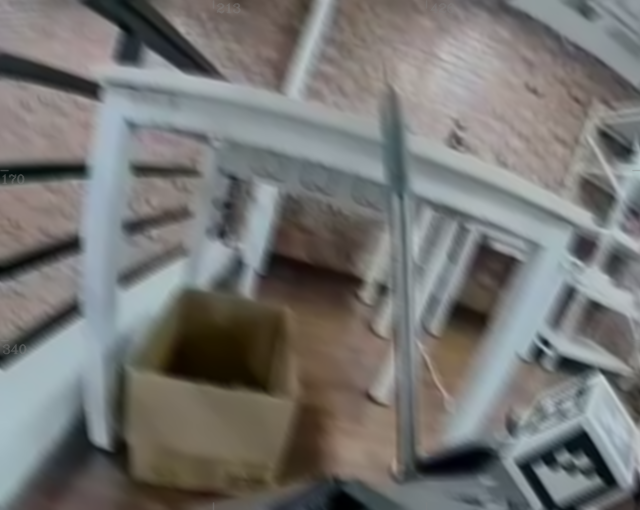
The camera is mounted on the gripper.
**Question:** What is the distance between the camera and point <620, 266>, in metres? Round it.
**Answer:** 2.6 m.

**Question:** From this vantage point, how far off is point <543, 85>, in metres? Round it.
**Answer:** 2.3 m.

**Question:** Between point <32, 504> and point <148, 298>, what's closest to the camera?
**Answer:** Point <32, 504>.

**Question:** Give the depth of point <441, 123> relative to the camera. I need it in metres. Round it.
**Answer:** 2.3 m.

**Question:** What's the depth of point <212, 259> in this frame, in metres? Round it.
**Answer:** 1.8 m.

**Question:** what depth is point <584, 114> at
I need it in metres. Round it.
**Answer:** 2.3 m.

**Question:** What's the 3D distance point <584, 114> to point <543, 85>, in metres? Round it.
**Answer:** 0.4 m.

